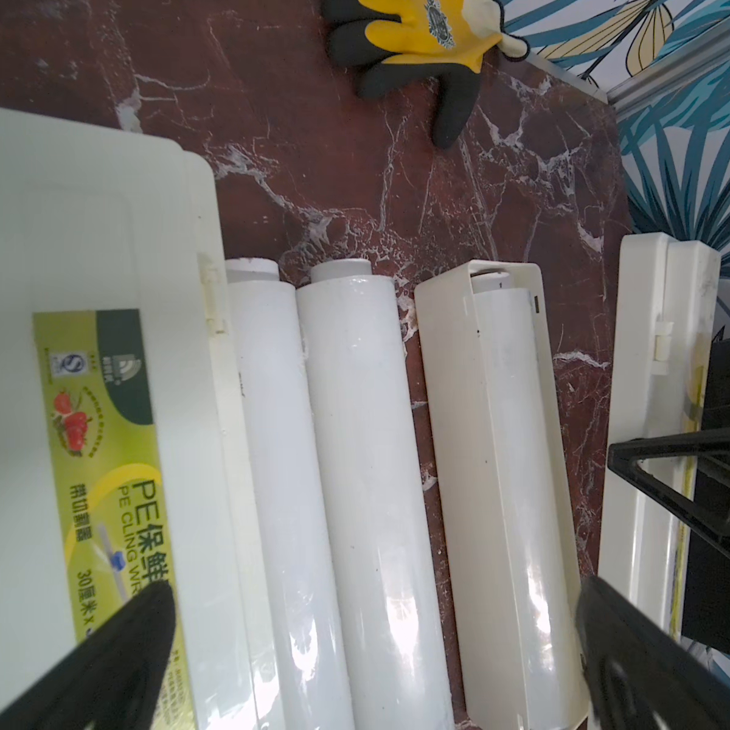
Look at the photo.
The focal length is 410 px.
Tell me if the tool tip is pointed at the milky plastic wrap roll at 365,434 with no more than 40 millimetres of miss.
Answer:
no
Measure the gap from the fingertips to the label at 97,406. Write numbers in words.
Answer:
one hundred eight millimetres
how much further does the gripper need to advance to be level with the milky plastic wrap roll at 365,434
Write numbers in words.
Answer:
one hundred thirty-five millimetres
